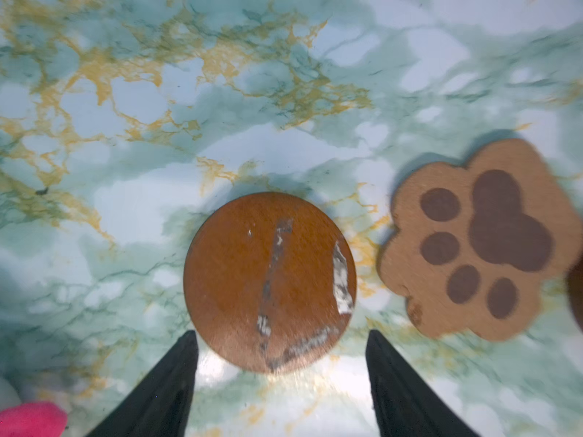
The side offset from the fingertips to the scuffed brown disc seen at (x=268, y=246) works out to 4 millimetres left.
The remaining forward travel before the fingers are even with the scuffed brown disc seen at (x=268, y=246) is 56 millimetres.
